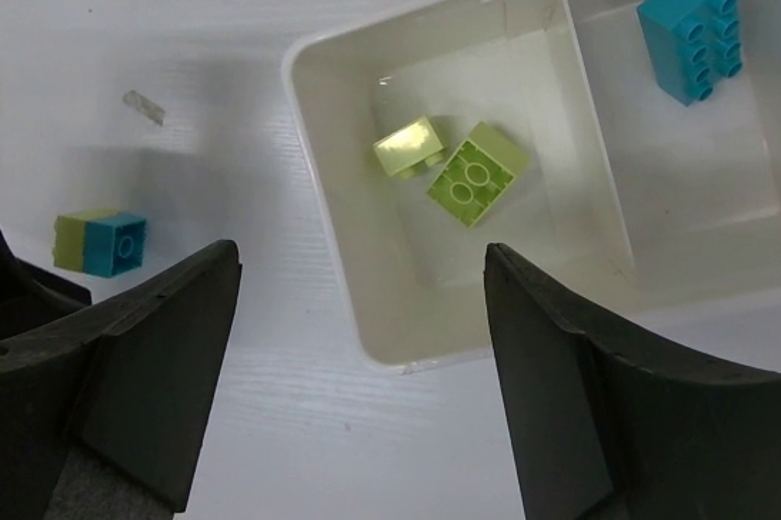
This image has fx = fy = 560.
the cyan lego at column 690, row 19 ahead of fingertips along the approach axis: 11.3 cm
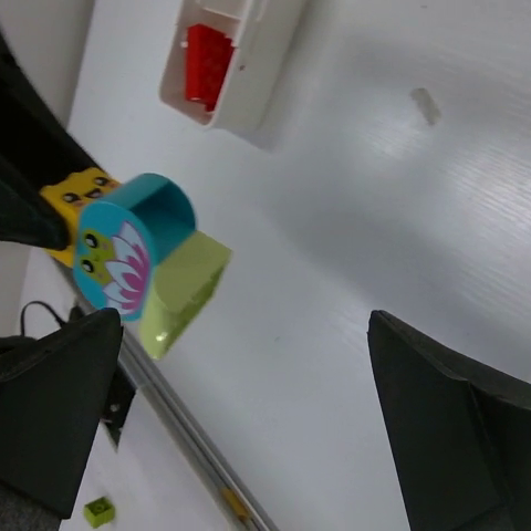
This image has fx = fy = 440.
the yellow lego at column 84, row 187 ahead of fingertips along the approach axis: 6.4 cm
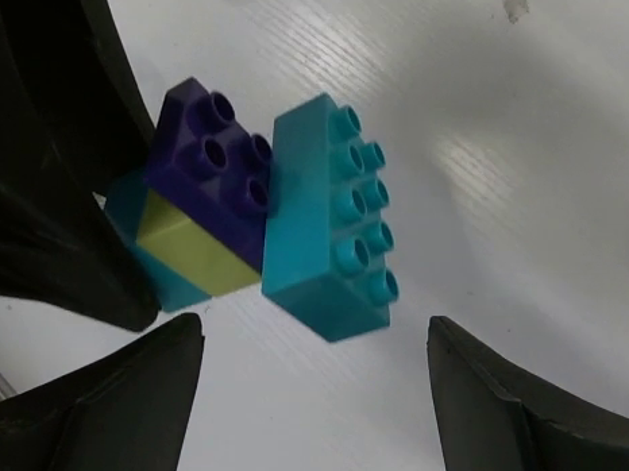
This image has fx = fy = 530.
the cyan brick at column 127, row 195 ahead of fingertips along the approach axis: 2.6 cm
